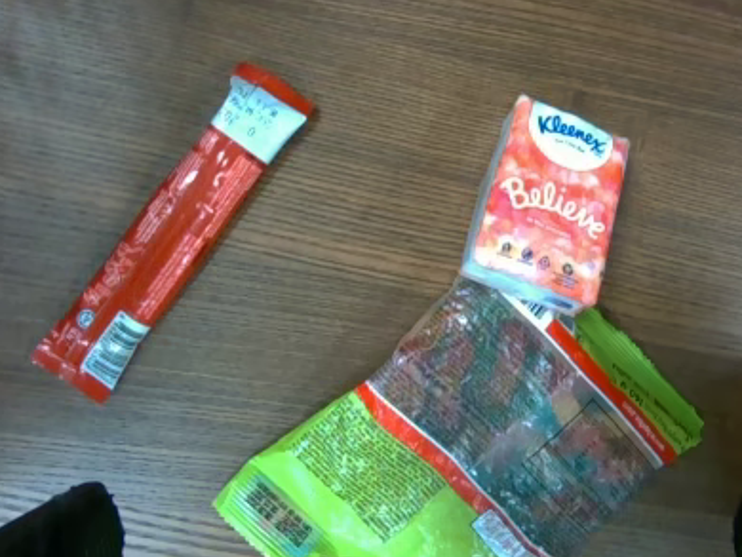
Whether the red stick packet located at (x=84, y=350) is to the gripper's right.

No

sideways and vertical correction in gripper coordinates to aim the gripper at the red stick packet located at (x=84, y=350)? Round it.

It's 6 inches left and 2 inches down in the gripper's frame.

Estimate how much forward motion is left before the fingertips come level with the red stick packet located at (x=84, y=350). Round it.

Estimated 6 inches.

